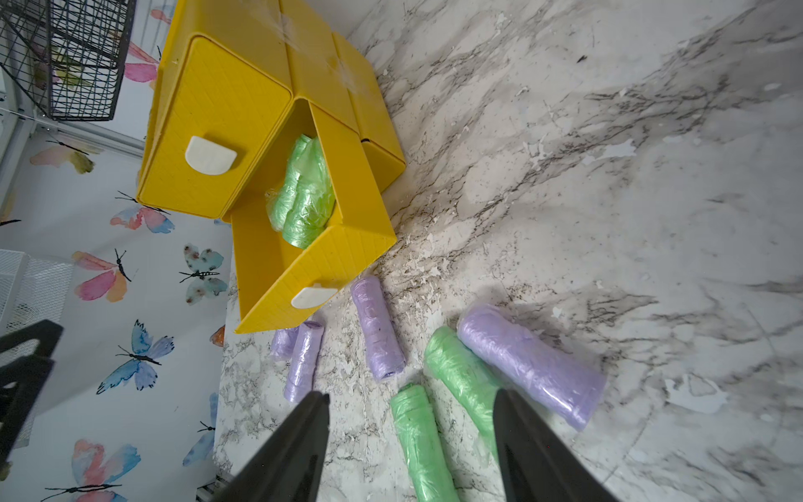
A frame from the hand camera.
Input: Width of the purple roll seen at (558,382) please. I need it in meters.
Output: 0.033 meters
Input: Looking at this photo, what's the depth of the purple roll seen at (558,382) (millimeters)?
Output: 183 millimeters
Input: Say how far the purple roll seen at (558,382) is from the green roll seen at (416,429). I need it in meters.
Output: 0.134 meters
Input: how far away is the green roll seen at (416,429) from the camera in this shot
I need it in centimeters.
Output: 25.3 centimeters
